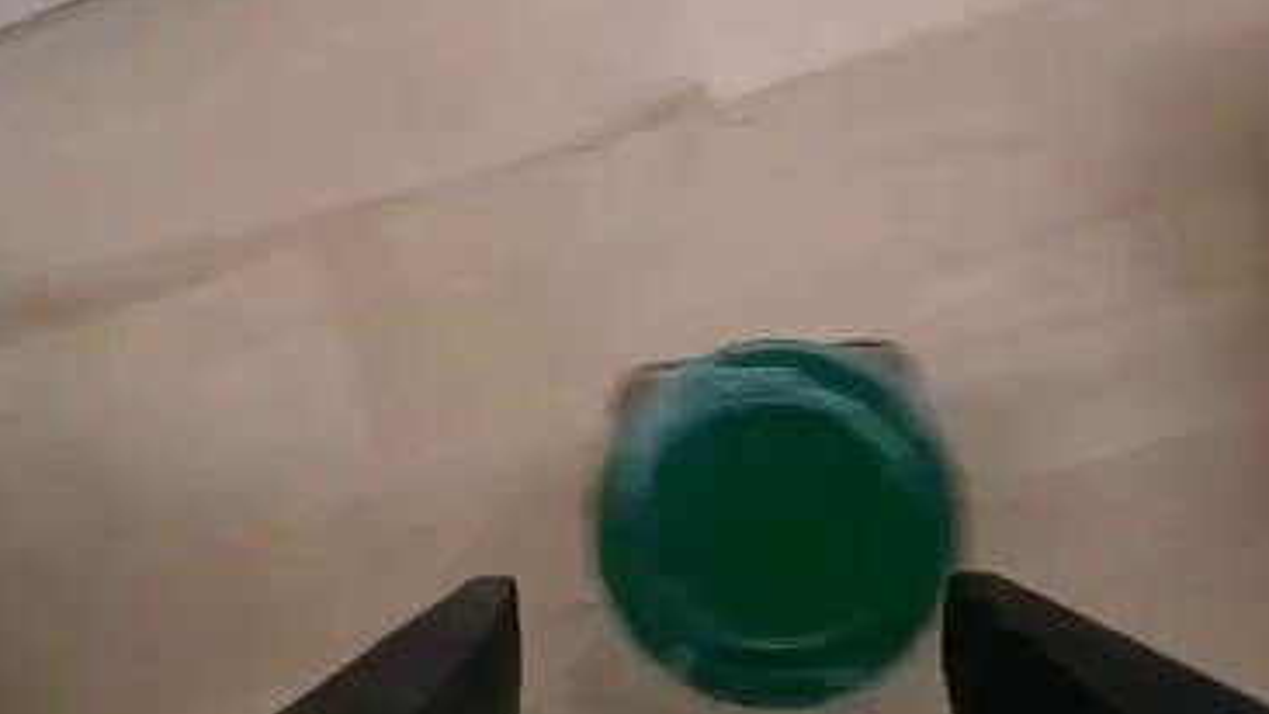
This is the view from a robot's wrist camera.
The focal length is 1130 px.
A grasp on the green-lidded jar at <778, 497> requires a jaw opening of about 4.3 cm.
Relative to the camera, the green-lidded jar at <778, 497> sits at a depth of 13.5 cm.
